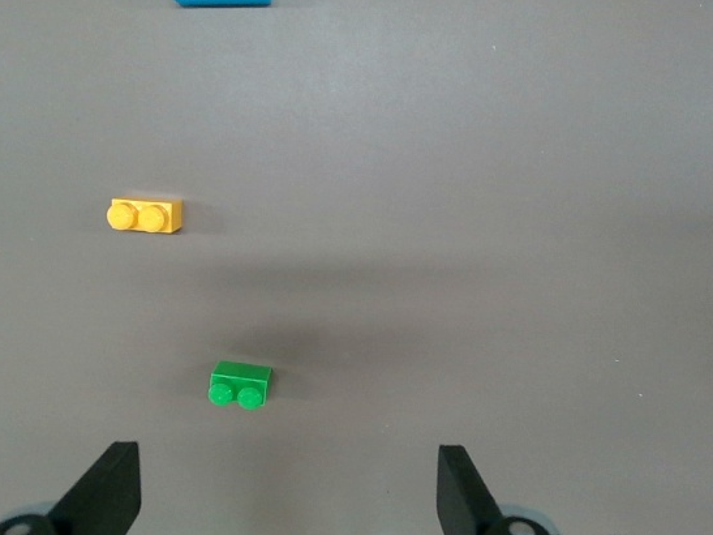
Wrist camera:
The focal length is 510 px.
**Question:** Counting sideways only, which of the green brick at (243, 382) or the yellow block at (129, 213) sits farther from the right side of the frame?
1: the yellow block
2: the green brick
**Answer:** 1

**Question:** Gust hitting the yellow block at (129, 213) on its centre-facing side: would it move right or left in the photo?
1: left
2: right
**Answer:** 1

**Question:** Judging by the camera image, is 'the gripper is not to the left of the green brick at (243, 382)' false or true?
1: true
2: false
**Answer:** 1

